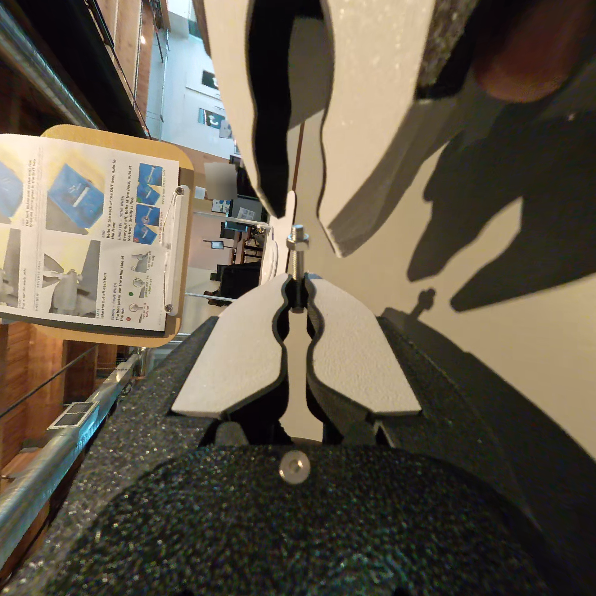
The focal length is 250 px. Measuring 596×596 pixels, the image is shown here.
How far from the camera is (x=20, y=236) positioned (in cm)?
39.8

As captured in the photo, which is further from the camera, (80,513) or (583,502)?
(583,502)

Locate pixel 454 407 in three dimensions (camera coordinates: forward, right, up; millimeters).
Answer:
(66, 41, -29)

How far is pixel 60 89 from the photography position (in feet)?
7.472

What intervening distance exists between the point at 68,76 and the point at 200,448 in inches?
177.64

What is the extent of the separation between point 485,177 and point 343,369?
0.354 feet

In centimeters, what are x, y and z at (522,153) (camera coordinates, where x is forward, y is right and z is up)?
(9.8, 8.8, 5.7)

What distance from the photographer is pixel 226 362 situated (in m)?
0.077

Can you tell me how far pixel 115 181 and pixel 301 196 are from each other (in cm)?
30.2

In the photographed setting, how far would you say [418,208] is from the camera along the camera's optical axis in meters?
0.145

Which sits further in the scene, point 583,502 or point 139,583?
point 583,502

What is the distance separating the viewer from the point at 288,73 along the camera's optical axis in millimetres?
87

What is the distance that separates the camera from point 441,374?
0.074 metres

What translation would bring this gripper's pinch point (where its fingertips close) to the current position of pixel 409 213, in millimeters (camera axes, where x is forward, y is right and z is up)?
(7, 67, 41)

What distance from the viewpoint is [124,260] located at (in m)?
0.408

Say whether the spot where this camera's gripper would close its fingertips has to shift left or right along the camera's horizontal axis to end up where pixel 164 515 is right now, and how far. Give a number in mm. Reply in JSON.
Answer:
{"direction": "left", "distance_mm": 23}

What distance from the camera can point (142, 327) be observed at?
42.1 cm

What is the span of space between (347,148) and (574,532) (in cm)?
12.9

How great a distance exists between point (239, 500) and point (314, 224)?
0.271 m

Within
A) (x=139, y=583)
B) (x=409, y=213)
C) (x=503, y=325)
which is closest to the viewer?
(x=139, y=583)

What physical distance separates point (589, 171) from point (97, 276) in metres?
0.530

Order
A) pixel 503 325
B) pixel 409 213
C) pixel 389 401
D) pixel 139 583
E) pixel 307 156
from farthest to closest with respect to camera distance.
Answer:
pixel 307 156 → pixel 409 213 → pixel 503 325 → pixel 389 401 → pixel 139 583

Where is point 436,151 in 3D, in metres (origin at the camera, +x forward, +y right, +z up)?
(0.137, 0.076, 0.080)

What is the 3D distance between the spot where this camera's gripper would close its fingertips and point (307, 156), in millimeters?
257

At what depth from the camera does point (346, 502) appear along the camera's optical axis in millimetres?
45

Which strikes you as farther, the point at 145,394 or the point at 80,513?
the point at 145,394

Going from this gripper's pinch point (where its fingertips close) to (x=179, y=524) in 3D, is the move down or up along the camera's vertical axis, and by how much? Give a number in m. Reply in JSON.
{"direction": "down", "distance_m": 0.048}
